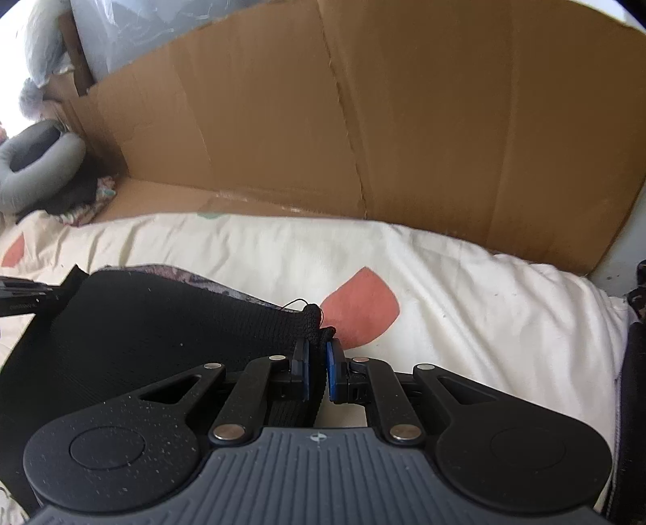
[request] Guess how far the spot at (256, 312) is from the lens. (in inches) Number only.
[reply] 6.4
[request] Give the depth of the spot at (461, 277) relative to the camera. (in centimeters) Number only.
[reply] 19.5
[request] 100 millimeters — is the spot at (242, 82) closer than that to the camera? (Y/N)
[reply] N
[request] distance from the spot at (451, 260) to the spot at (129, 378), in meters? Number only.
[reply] 0.232
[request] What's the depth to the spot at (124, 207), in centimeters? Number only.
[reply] 43.7
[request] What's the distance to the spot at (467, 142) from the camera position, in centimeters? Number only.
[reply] 16.7
